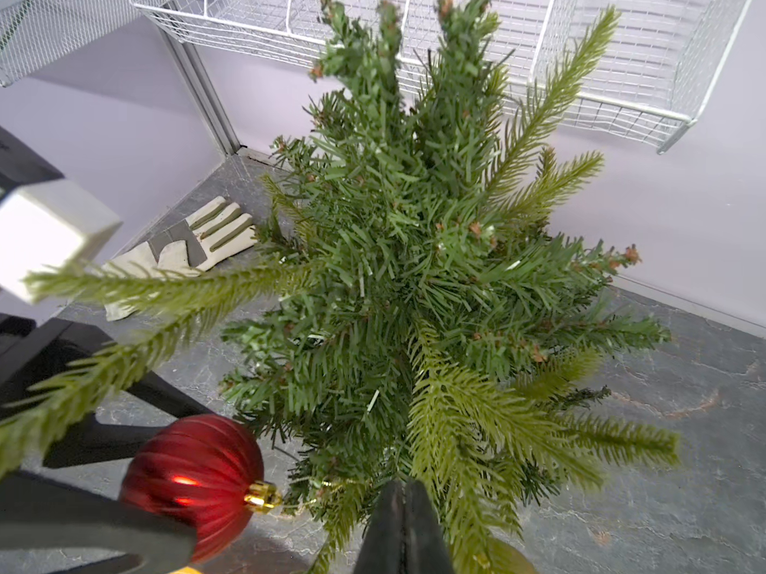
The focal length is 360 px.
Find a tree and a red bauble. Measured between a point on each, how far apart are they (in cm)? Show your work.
Tree: pixel (437, 330), depth ~ 19.5 cm
Red bauble: pixel (195, 473), depth ~ 13.6 cm
Offset in the image plane ~ 10.7 cm
Depth offset = 19.5 - 13.6 = 5.9 cm
Total distance = sqrt(offset in the image plane**2 + depth offset**2) = sqrt(10.7**2 + 5.9**2) = 12.2 cm
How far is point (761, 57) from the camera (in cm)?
31.1
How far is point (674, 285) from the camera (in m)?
0.508
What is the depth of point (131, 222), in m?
0.663
